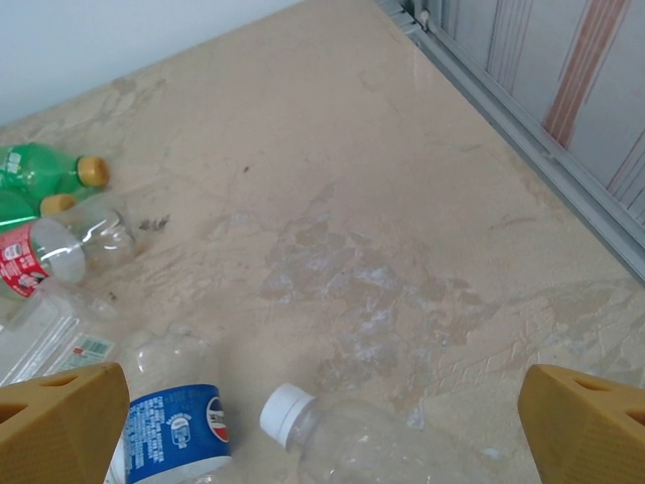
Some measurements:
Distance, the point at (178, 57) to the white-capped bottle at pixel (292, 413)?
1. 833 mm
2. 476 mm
2.
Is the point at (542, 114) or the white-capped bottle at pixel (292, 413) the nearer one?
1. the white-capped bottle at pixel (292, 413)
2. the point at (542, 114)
1.
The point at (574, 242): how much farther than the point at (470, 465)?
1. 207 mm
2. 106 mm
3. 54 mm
3.
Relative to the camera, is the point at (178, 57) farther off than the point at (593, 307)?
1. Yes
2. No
1.
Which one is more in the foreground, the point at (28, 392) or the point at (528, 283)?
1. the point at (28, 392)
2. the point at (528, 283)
1.
